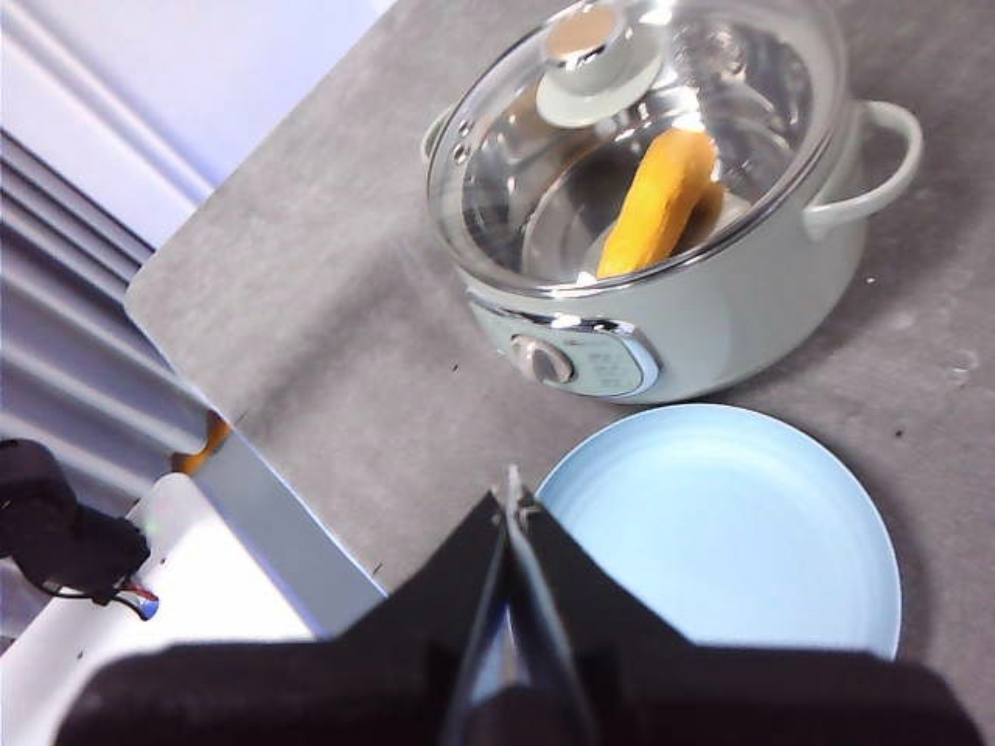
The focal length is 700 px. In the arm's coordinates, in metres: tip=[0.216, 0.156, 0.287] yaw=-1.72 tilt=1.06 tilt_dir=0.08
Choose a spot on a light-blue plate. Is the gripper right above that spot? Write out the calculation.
Light-blue plate: pixel (725, 529)
Going straight down, the gripper lands: below the image
Gap right in the image ~ 0.025 m
Gap up in the image ~ 0.103 m
Image right, in the arm's axes = (cos(yaw), sin(yaw)) = (cos(-1.72), sin(-1.72)) = (-0.149, -0.989)
Image up, in the arm's axes = (-sin(yaw), cos(yaw)) = (0.989, -0.149)
Move = gap right * image right + gap up * image up = 0.025 * (-0.149, -0.989) + 0.103 * (0.989, -0.149) = (0.098, -0.040) m
Target = tip + move = (0.216, 0.156) + (0.098, -0.040) = (0.314, 0.116) m
Distance to move = sqrt(0.098**2 + (-0.040)**2) = 0.106 m
Lined up (within 0.02 m)? 0.106 >= 0.02, so no
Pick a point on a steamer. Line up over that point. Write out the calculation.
Steamer: pixel (700, 333)
Going straight down, the gripper lands: below the image
Gap right in the image ~ 0.035 m
Gap up in the image ~ 0.175 m
Image right, in the arm's axes = (cos(yaw), sin(yaw)) = (cos(-1.72), sin(-1.72)) = (-0.149, -0.989)
Image up, in the arm's axes = (-sin(yaw), cos(yaw)) = (0.989, -0.149)
Move = gap right * image right + gap up * image up = 0.035 * (-0.149, -0.989) + 0.175 * (0.989, -0.149) = (0.168, -0.061) m
Target = tip + move = (0.216, 0.156) + (0.168, -0.061) = (0.384, 0.095) m
Distance to move = sqrt(0.168**2 + (-0.061)**2) = 0.179 m
Lined up already (within 0.02 m)? 0.179 >= 0.02, so no
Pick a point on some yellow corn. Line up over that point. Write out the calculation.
Yellow corn: pixel (661, 201)
Going straight down, the gripper lands: below the image
Gap right in the image ~ 0.030 m
Gap up in the image ~ 0.274 m
Image right, in the arm's axes = (cos(yaw), sin(yaw)) = (cos(-1.72), sin(-1.72)) = (-0.149, -0.989)
Image up, in the arm's axes = (-sin(yaw), cos(yaw)) = (0.989, -0.149)
Move = gap right * image right + gap up * image up = 0.030 * (-0.149, -0.989) + 0.274 * (0.989, -0.149) = (0.267, -0.070) m
Target = tip + move = (0.216, 0.156) + (0.267, -0.070) = (0.483, 0.086) m
Distance to move = sqrt(0.267**2 + (-0.070)**2) = 0.276 m
Lined up already (within 0.02 m)? 0.276 >= 0.02, so no
